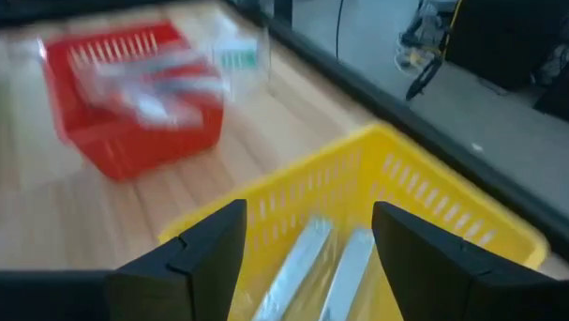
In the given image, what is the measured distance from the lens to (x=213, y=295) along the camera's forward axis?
0.073 metres

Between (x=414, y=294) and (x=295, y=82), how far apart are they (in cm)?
29.1

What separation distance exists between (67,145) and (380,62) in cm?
217.2

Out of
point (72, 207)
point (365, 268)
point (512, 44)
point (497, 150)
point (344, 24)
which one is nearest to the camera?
point (365, 268)

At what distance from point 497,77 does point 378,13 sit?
4.095 feet

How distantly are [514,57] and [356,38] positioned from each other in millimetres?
1061

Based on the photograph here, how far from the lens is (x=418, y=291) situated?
0.076 m

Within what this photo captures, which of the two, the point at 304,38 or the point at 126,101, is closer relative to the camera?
the point at 126,101

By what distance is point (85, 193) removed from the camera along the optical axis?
22.2cm

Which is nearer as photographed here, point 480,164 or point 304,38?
point 480,164

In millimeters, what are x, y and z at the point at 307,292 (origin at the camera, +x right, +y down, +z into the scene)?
(14, 76, 175)

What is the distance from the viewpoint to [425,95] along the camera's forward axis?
186.2 cm

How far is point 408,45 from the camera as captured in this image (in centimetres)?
230.4

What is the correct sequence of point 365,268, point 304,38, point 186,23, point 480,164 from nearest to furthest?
1. point 365,268
2. point 480,164
3. point 304,38
4. point 186,23

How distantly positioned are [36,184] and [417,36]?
269.0 centimetres

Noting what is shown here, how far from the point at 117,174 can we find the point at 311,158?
0.457 ft

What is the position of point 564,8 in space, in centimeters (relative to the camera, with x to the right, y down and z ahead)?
(156.7, -84.6, 167.0)

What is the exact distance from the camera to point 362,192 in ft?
0.714

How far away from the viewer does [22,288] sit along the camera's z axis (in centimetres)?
3.4

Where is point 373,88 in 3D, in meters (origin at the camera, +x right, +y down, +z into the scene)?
(0.090, -0.072, 0.304)

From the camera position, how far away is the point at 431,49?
2.200 meters

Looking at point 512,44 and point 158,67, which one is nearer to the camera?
point 158,67

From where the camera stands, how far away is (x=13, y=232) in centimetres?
19.8
